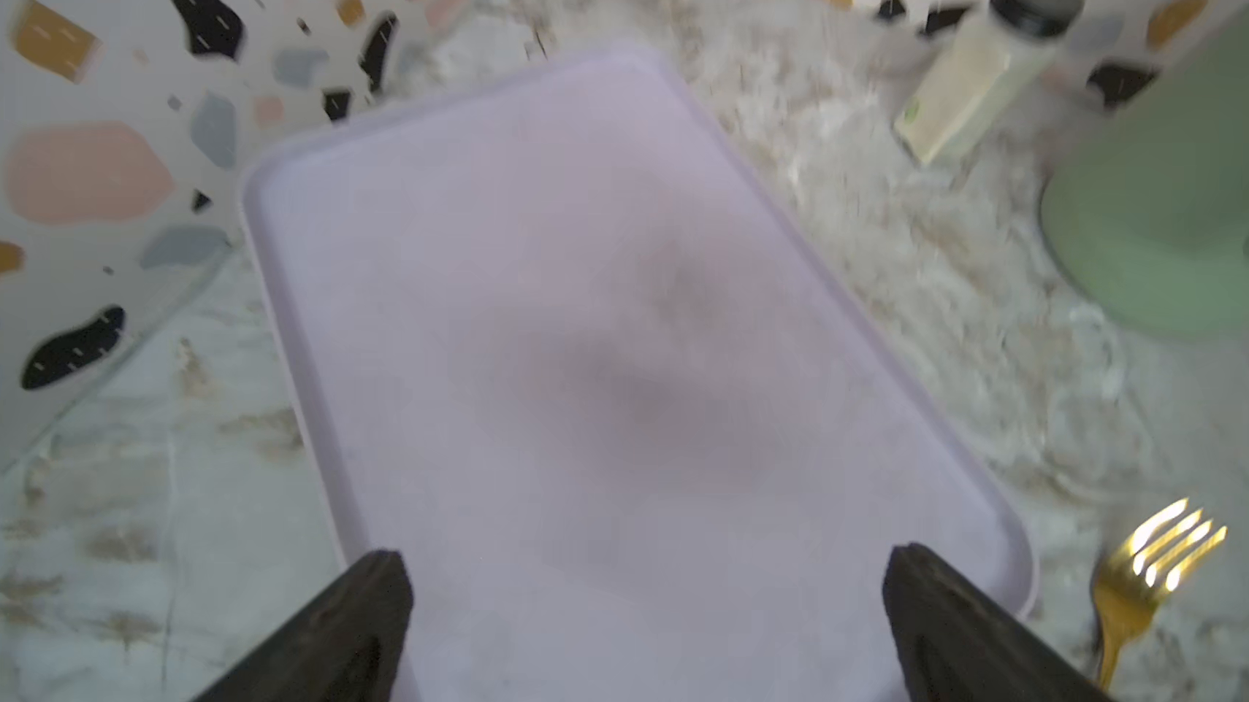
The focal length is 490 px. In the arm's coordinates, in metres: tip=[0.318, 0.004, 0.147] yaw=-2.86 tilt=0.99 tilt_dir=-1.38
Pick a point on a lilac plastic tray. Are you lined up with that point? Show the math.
Lilac plastic tray: pixel (611, 409)
Going straight down, the gripper lands at: (608, 578)
Gap right in the picture ≈ -0.002 m
Gap up in the picture ≈ 0.070 m
Picture right, in the arm's axes = (cos(yaw), sin(yaw)) = (cos(-2.86), sin(-2.86)) = (-0.961, -0.278)
Picture up, in the arm's axes = (-sin(yaw), cos(yaw)) = (0.278, -0.961)
Move = gap right × picture right + gap up × picture up = -0.002 × (-0.961, -0.278) + 0.070 × (0.278, -0.961) = (0.021, -0.067) m
Goal = tip + move = (0.318, 0.004) + (0.021, -0.067) = (0.339, -0.063) m
Length of the move = √(0.021² + (-0.067)²) = 0.070 m
Lined up (within 0.02 m)? 0.070 ≥ 0.02, so no
